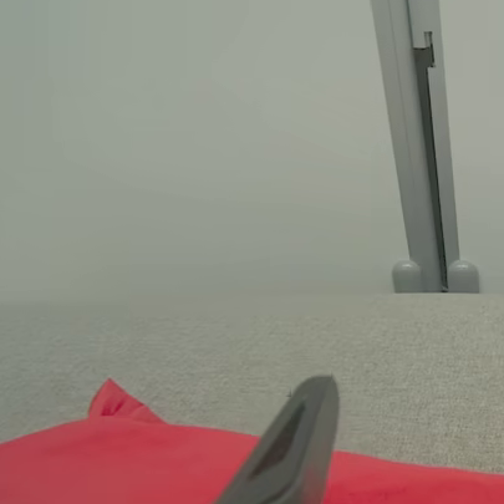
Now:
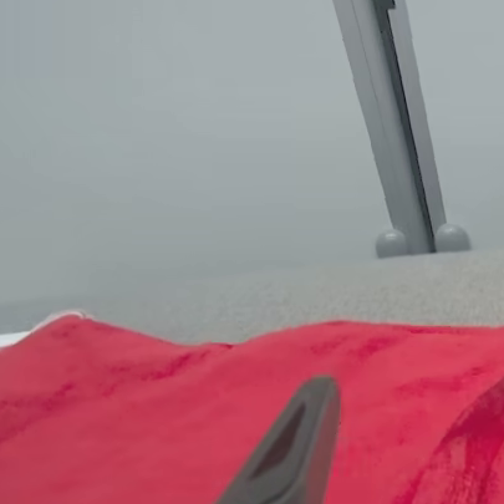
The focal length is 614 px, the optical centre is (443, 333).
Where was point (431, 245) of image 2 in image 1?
[443, 278]
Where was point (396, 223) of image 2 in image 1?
[413, 255]
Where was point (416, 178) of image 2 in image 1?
[435, 216]
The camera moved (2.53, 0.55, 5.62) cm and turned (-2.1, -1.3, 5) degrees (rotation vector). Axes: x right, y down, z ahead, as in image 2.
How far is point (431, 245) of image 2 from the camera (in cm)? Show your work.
Same point in image 1: (443, 278)
Lens distortion: small
Without the rotation = (443, 278) rotated by (2.1, 1.3, -5) degrees = (451, 255)
Disparity in x = 451 - 431 = 20 px
Pixels from centre = 451 - 443 = 8 px
Depth = (focal length * move right - pixels from centre * move ahead) / disparity = (614 * 2.53 - 8 * 5.62) / 20 = (1553.42 - 44.96) / 20 = 1508.46 / 20 = 75.4 cm
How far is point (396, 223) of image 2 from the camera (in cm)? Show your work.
Same point in image 1: (413, 255)
Lens distortion: small
Without the rotation = (413, 255) rotated by (2.1, 1.3, -5) degrees = (419, 234)
Disparity in x = 419 - 396 = 23 px
Pixels from centre = 419 - 443 = -24 px
Depth = (focal length * move right - pixels from centre * move ahead) / disparity = (614 * 2.53 - (-24) * 5.62) / 23 = (1553.42 - (-134.88)) / 23 = 1688.3 / 23 = 73.4 cm
